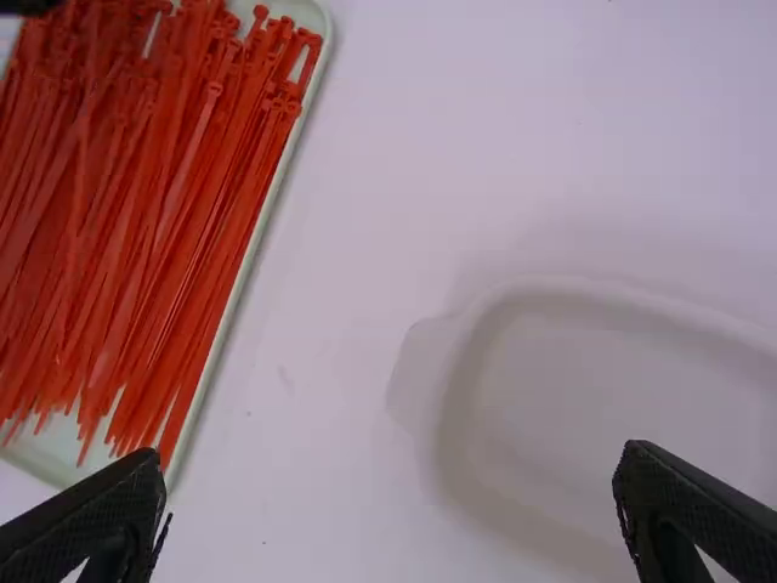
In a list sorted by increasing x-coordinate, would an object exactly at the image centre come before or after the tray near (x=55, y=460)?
After
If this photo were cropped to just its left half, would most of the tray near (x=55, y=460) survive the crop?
Yes
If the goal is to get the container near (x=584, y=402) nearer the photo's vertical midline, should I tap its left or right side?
Right
